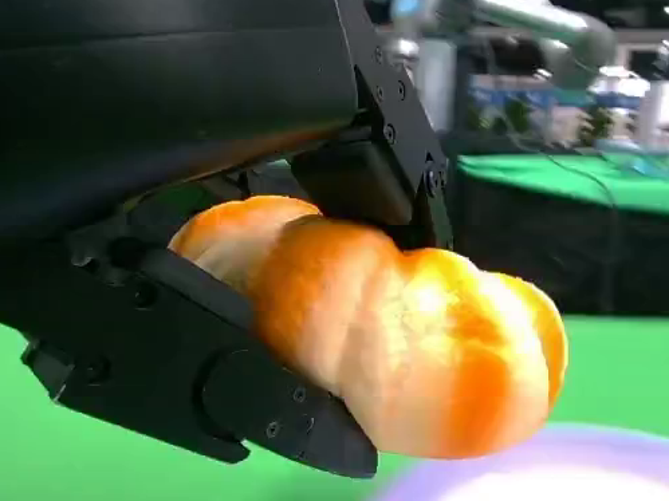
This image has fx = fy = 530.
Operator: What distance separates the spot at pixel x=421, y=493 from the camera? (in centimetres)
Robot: roughly 19.4 cm
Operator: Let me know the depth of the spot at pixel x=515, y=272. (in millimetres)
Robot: roughly 774 mm
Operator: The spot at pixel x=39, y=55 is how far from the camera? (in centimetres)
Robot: roughly 5.6 cm
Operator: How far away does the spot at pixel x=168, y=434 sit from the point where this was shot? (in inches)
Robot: roughly 3.3 in
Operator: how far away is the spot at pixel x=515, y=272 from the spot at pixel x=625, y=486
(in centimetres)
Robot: roughly 59.1 cm
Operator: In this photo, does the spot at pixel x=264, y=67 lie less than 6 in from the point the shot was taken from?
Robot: yes
